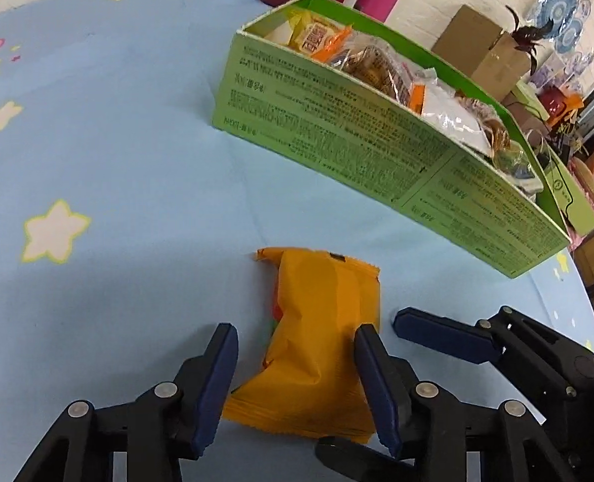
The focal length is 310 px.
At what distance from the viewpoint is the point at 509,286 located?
0.730 ft

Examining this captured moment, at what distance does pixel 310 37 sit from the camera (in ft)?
0.536

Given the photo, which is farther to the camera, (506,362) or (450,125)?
(450,125)

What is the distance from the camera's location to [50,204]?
0.122m

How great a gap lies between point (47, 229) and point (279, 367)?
12.8cm

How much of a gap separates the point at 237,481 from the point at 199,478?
0.62 inches

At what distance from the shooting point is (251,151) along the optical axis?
188 mm

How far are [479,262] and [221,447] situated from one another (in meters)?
0.225

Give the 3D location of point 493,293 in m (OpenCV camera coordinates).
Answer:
(0.157, 0.040, 0.207)

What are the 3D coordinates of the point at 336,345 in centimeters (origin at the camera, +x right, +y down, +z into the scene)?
(1.6, 4.2, 11.7)

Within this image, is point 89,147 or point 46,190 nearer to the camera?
point 46,190

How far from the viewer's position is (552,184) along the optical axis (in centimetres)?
62.6

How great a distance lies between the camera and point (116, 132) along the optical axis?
0.159 meters

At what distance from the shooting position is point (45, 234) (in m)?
0.114

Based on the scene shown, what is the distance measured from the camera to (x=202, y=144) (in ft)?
0.579

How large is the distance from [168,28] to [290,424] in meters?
0.361

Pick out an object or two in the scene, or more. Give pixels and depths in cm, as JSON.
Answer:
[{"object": "worktop", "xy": [105, 161], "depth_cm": 14.6}, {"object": "orange packet", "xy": [319, 341], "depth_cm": 11.5}]

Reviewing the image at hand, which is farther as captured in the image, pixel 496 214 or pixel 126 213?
pixel 496 214
